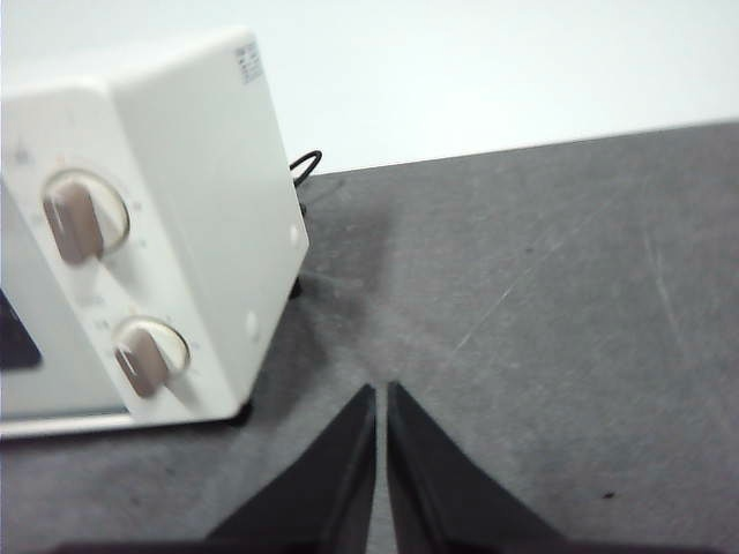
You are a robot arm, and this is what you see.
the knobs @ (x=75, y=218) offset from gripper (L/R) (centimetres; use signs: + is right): -12.5
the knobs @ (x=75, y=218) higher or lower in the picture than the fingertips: higher
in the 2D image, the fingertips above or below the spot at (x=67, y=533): above
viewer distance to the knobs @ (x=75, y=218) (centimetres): 21.5
